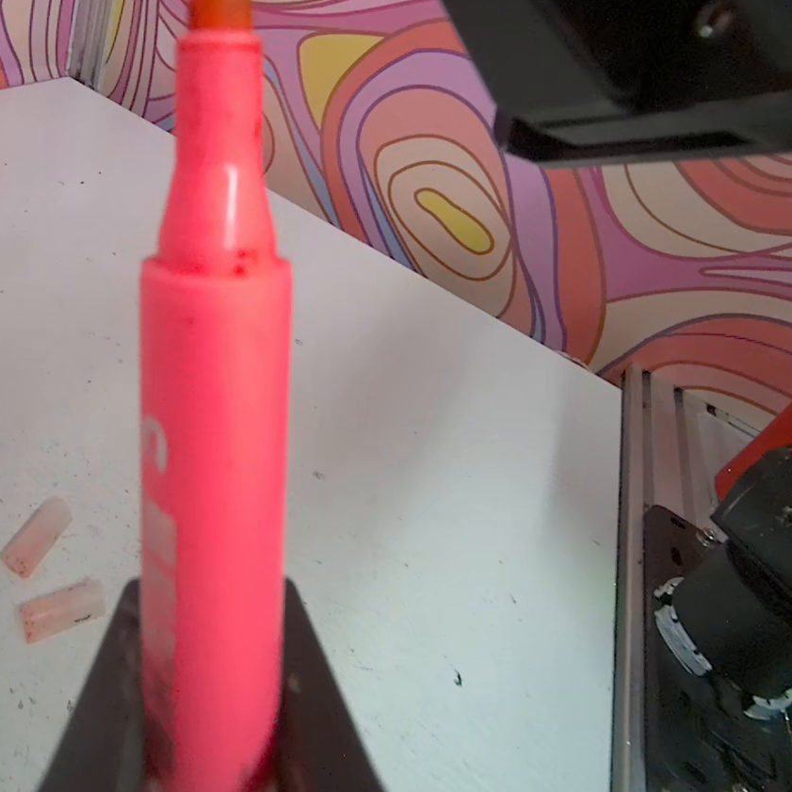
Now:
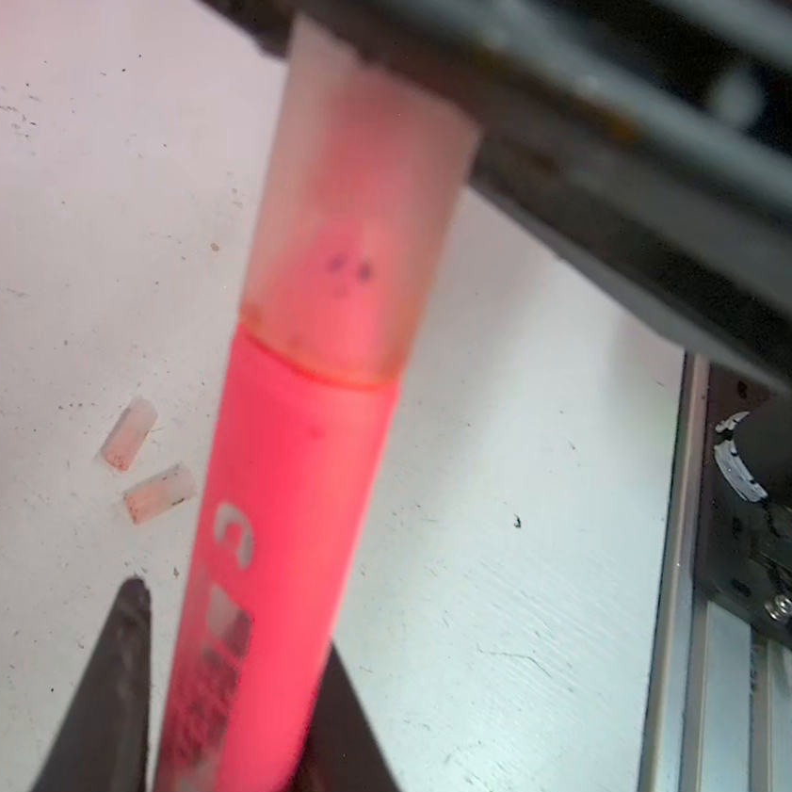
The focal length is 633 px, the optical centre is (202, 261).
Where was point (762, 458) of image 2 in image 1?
[703, 625]
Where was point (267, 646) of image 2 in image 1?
moved
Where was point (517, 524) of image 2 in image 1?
[458, 681]
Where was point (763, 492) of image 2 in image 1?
[707, 665]
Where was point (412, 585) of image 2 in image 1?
hidden
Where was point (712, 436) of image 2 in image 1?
[651, 602]
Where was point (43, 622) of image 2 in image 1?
out of view
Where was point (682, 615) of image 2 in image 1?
out of view
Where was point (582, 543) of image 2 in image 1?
[527, 709]
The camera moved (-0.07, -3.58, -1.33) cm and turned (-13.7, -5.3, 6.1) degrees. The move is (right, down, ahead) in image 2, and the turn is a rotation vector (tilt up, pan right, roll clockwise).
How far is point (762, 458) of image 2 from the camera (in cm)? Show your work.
Same point in image 1: (703, 625)
Lens distortion: small, but non-square pixels can throw off triangulation
Depth by eye ~ 36.2 cm
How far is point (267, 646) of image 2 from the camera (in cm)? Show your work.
Same point in image 1: it moved, so can't triangulate
Depth by eye ~ 5.7 cm
